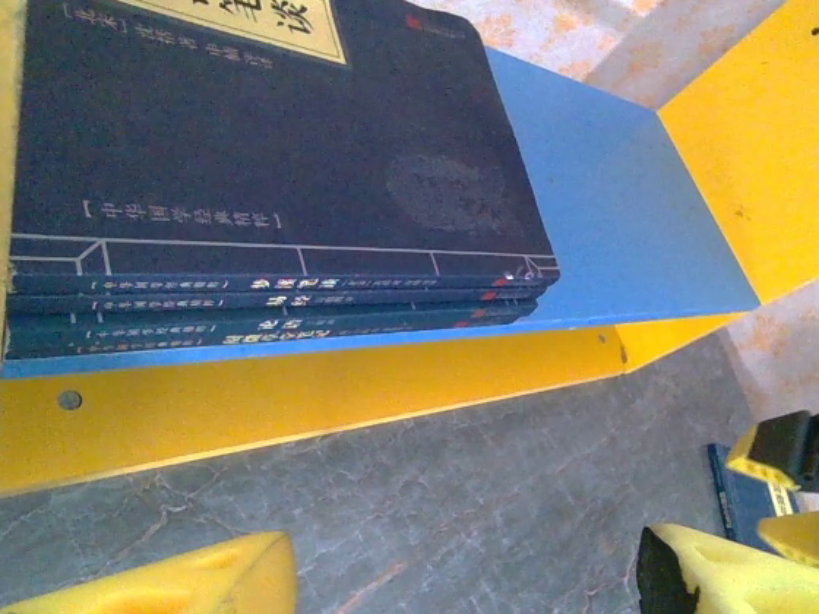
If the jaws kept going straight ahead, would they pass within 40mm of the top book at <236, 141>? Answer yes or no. no
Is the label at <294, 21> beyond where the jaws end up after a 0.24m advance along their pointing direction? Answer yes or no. no
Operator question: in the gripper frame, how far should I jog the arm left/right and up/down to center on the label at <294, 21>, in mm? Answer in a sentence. In the tool frame, pointing the fingers straight at the label at <294, 21> calls for a shift of 61mm left and 86mm up.
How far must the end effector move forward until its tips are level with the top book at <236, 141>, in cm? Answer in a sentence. The along-axis distance from the fingertips to the top book at <236, 141> works out to 10cm.
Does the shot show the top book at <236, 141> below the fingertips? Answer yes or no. No.
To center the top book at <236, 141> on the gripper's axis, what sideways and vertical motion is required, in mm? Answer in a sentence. Aligning the claw with the top book at <236, 141> in the tool frame takes 67mm left and 53mm up.
